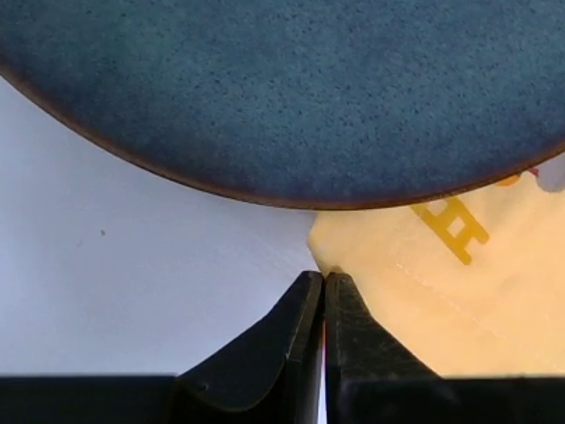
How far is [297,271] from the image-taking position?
17.8 cm

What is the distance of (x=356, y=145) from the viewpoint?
138 millimetres

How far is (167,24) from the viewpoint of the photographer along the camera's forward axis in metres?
0.139

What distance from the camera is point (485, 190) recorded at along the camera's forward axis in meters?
0.158

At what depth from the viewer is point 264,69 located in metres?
0.141

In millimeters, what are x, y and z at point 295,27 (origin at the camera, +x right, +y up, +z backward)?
(3, 47, -140)

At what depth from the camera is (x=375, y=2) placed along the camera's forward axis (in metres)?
0.137

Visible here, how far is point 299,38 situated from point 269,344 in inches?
3.23

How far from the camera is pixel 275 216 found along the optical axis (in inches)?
6.82

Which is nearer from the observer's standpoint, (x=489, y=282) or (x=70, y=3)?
(x=70, y=3)

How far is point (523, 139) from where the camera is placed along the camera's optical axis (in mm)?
127

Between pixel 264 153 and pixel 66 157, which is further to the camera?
pixel 66 157

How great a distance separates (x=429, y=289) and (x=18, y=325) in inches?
5.63

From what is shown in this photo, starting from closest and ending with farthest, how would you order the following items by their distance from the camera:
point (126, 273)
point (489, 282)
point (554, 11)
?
point (554, 11) < point (489, 282) < point (126, 273)

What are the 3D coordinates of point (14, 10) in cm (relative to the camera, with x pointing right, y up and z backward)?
(-6.3, 4.7, -13.7)

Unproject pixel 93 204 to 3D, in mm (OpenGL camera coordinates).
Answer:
(-59, 2, -181)

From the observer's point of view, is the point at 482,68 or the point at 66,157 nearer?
the point at 482,68

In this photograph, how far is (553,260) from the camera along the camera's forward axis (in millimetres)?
161

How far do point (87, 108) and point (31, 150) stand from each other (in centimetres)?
4.8

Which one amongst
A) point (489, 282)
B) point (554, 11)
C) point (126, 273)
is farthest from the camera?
point (126, 273)

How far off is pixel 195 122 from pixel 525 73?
82 mm

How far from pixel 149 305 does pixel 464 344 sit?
0.107 meters

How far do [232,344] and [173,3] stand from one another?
8.8cm
